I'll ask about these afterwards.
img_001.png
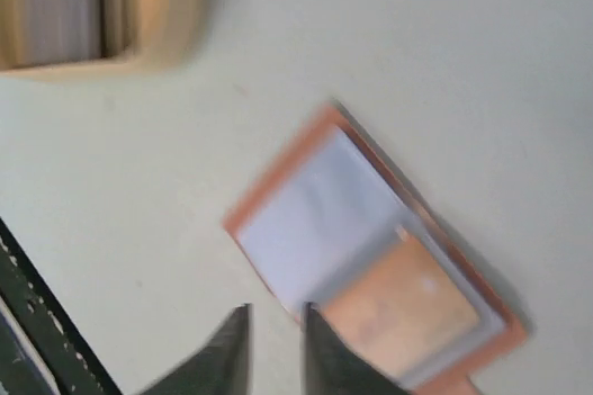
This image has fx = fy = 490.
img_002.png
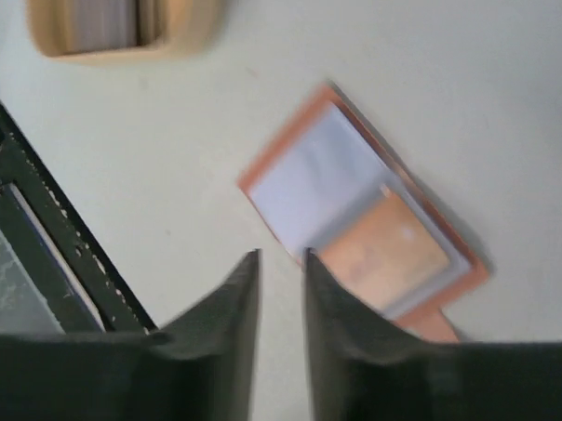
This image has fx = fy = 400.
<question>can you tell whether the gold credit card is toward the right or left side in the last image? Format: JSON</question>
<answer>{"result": "right"}</answer>
